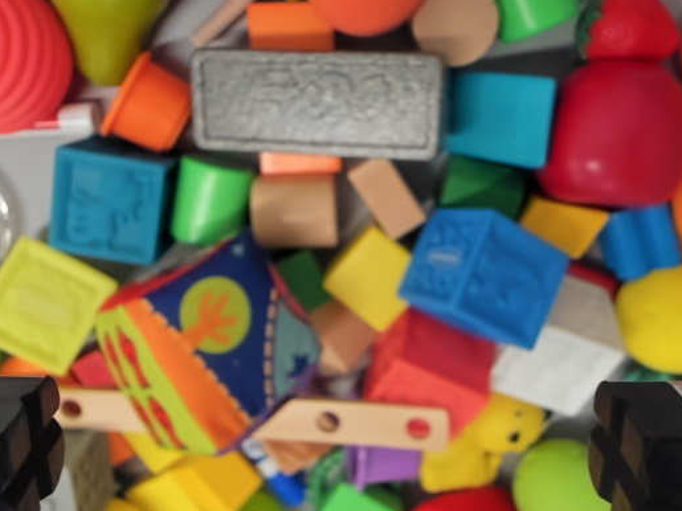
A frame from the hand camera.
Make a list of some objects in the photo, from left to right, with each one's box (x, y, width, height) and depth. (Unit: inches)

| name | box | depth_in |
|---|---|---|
| blue toy block | [49, 136, 127, 129] | 13.7 |
| wooden strip with holes | [56, 388, 92, 45] | 15.2 |
| colorful fabric cube | [97, 230, 222, 225] | 11.6 |
| wooden strip with holes | [254, 398, 195, 52] | 14.7 |
| purple toy block | [346, 446, 75, 44] | 15.2 |
| blue toy block | [399, 209, 170, 139] | 12.5 |
| blue toy block | [446, 71, 112, 97] | 13.4 |

